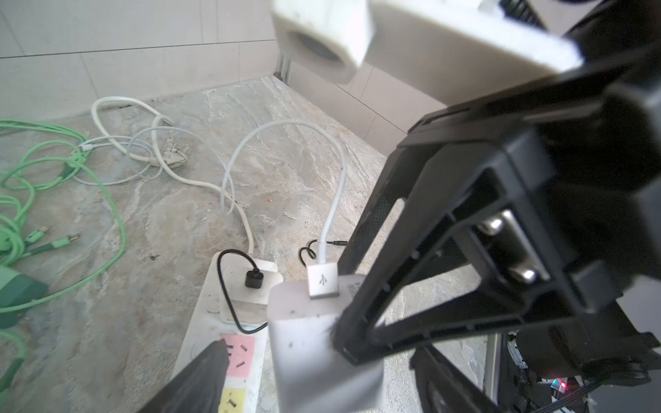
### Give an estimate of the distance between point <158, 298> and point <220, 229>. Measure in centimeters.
10 cm.

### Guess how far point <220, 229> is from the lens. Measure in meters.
0.32 m.

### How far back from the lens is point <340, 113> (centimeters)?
66 cm.

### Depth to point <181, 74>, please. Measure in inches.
19 in.

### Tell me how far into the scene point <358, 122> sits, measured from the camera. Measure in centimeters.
65 cm.

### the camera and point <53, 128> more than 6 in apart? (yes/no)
Yes.

